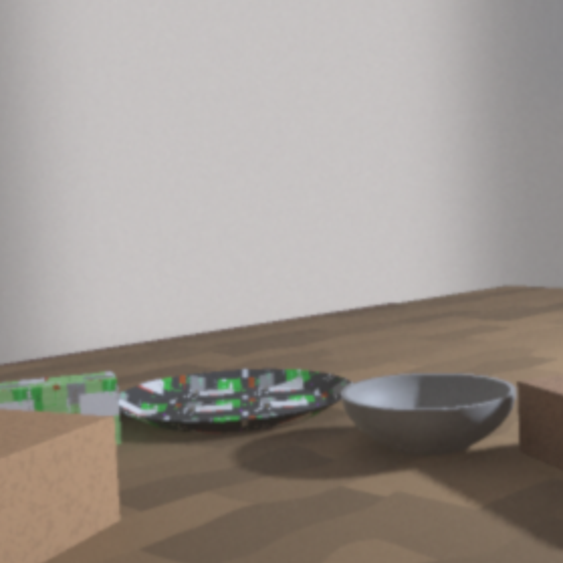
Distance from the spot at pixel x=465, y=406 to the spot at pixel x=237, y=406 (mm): 289
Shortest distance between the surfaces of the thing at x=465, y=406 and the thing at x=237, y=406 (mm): 49
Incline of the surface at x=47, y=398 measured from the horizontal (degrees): 89
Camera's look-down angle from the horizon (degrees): 5
